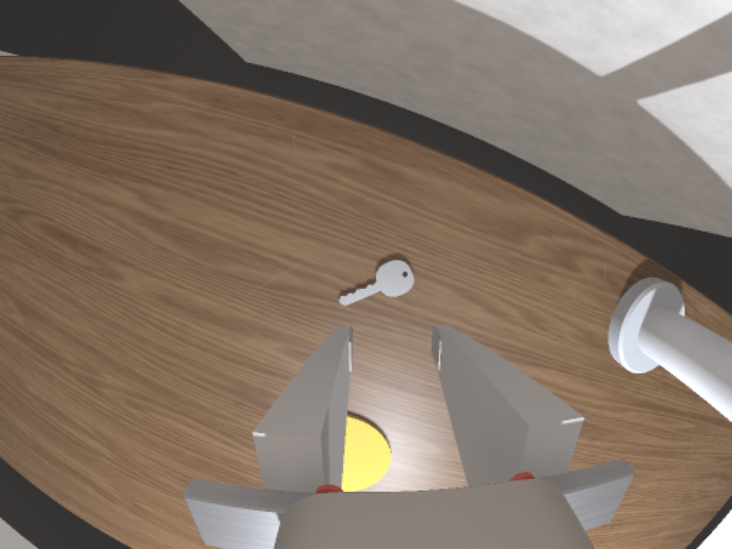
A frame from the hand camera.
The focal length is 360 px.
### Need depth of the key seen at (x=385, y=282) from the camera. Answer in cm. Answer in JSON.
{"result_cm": 26}

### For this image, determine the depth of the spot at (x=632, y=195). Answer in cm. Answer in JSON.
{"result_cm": 82}

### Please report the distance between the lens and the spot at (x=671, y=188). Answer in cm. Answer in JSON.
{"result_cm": 60}

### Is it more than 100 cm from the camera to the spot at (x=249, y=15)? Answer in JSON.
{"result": false}

